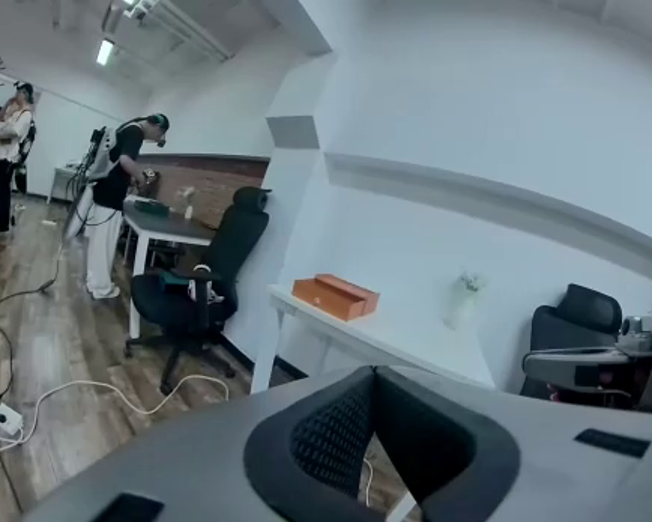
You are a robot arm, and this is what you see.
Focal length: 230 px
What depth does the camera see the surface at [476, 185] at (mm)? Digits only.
1000
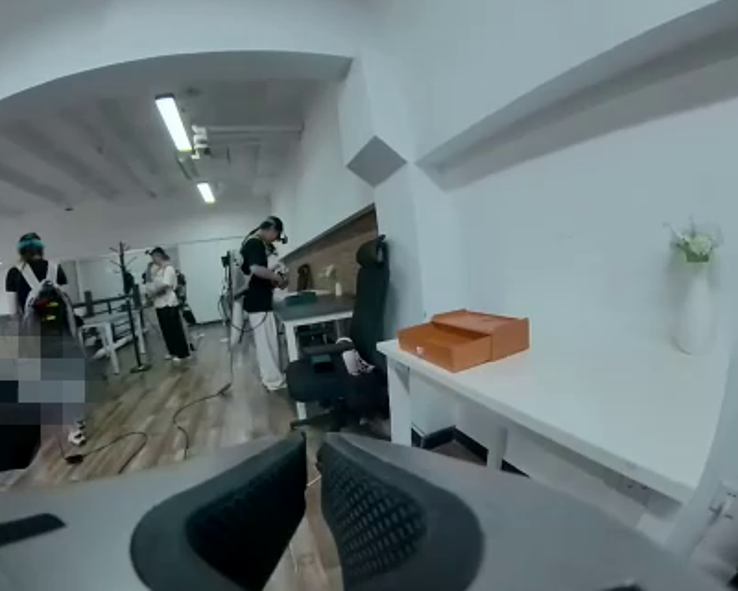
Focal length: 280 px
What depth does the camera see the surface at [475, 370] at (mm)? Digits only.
646
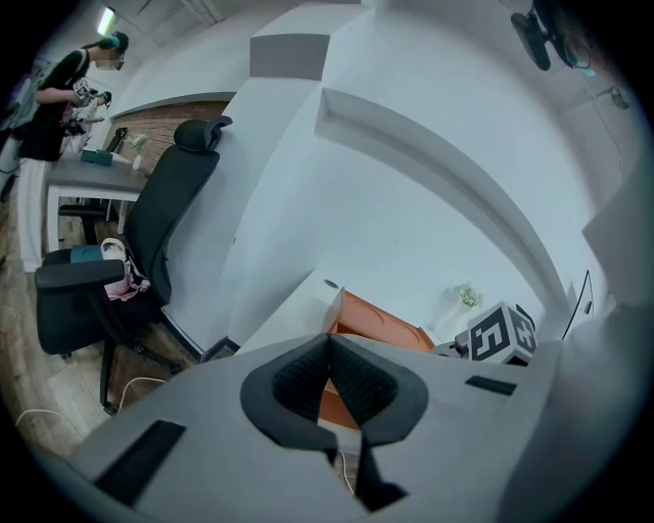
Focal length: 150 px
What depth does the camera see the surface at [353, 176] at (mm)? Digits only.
652
